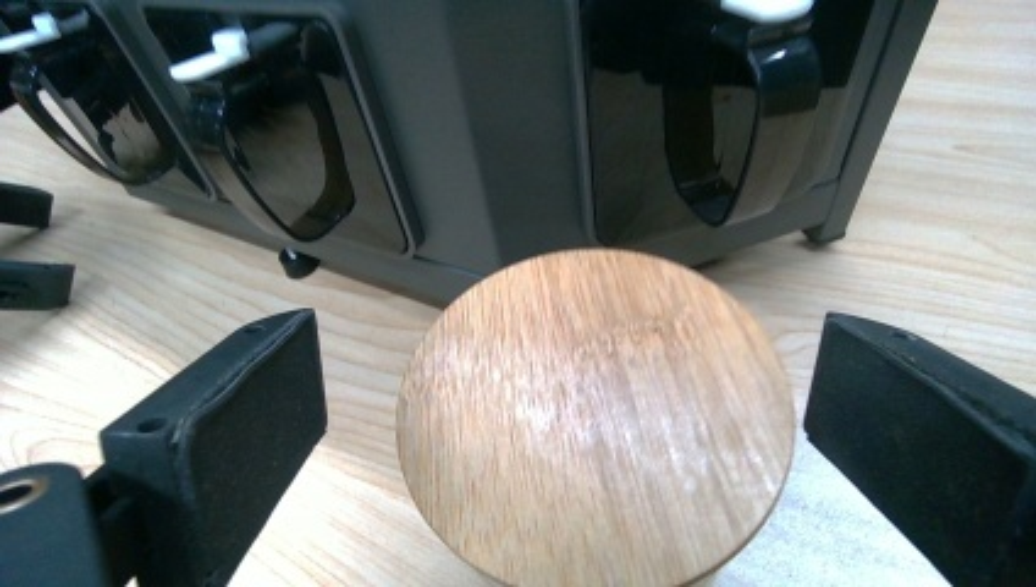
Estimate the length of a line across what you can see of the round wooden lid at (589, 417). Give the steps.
Actual span ≈ 6.5 cm
Edge pixels: (397, 417), (792, 417)
Apparent span = 792 - 397 = 395 px
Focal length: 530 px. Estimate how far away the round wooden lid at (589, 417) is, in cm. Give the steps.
Depth = focal length × actual span / apparent span = 530 × 6.5 / 395 = 8.7 cm
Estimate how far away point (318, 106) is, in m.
0.152
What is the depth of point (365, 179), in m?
0.165
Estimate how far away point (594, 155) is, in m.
0.144
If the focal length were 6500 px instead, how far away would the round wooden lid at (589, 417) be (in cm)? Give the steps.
Depth = focal length × actual span / apparent span = 6500 × 6.5 / 395 = 107.0 cm
